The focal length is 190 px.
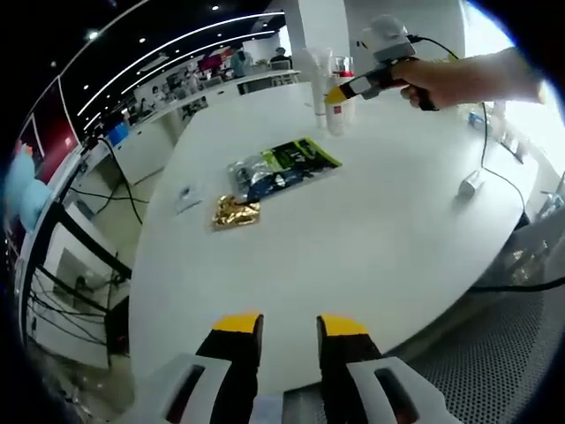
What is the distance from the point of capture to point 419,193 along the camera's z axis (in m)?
0.210

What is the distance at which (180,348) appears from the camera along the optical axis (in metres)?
0.134

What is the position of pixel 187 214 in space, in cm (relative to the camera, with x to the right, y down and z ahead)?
(-15.4, -2.4, 24.7)

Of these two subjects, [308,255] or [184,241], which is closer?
[308,255]

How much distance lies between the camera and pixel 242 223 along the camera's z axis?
0.216 meters

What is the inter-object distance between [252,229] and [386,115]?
0.478 meters

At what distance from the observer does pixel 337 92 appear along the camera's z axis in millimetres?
223

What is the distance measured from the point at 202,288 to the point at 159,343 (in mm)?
87

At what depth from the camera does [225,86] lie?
1.656 metres

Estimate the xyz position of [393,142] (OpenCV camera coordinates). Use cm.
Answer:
(19.8, -17.1, 29.6)

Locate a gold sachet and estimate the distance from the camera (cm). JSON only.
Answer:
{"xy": [236, 212], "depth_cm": 22.8}

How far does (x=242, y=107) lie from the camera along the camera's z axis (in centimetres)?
59.1

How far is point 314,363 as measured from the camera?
12.0cm

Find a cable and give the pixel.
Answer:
(470, 184)

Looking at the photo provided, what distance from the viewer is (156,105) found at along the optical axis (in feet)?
10.288

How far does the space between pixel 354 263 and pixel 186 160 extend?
416mm

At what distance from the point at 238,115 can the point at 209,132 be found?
0.418 feet

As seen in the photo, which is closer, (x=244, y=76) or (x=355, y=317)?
(x=355, y=317)

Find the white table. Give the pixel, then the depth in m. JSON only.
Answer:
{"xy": [388, 246], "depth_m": 0.172}

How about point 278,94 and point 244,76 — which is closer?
point 278,94
